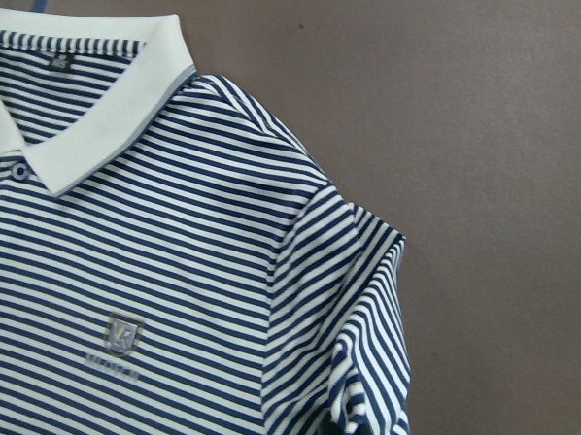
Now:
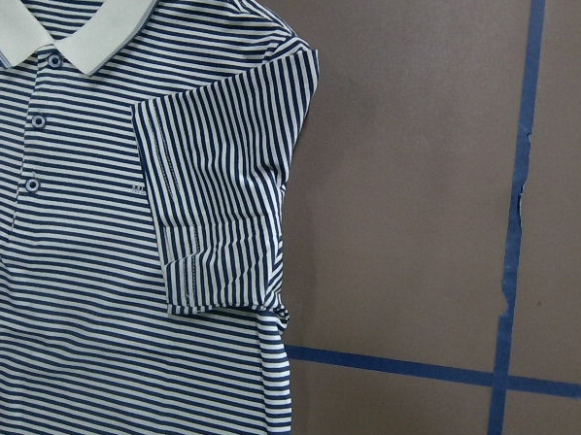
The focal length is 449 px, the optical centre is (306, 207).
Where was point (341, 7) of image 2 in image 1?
[401, 139]
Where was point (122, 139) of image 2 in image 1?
[88, 286]
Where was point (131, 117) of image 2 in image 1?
[105, 256]
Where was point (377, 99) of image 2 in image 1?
[443, 273]
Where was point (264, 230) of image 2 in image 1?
out of view
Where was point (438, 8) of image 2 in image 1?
[538, 154]
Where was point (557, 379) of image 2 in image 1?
out of view
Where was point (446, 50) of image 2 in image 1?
[548, 213]
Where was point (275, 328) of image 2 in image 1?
out of view
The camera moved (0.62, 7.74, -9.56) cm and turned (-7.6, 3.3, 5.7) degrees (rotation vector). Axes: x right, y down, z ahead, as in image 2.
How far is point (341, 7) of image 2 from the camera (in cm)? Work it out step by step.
Same point in image 1: (401, 139)
Lens distortion: small
With the camera's turn undone = (401, 139) rotated by (7.6, -3.3, -5.7) degrees = (366, 69)
Shift in y = 69 − 7 = 62 px
Pixels from centre = 69 − 207 = -138 px
Depth = (focal length × move down − pixels from centre × move ahead) ÷ shift = (449 × 7.74 − (-138) × (-9.56)) ÷ 62 = (3475.26 − 1319.28) ÷ 62 = 2155.98 ÷ 62 = 34.8 cm
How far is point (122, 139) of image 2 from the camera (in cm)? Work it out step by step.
Same point in image 1: (88, 286)
Lens distortion: small
With the camera's turn undone = (88, 286) rotated by (7.6, -3.3, -5.7) degrees = (66, 250)
Shift in y = 250 − 139 = 111 px
Pixels from centre = 250 − 207 = 43 px
Depth = (focal length × move down − pixels from centre × move ahead) ÷ shift = (449 × 7.74 − 43 × (-9.56)) ÷ 111 = (3475.26 − (-411.08)) ÷ 111 = 3886.34 ÷ 111 = 35.0 cm
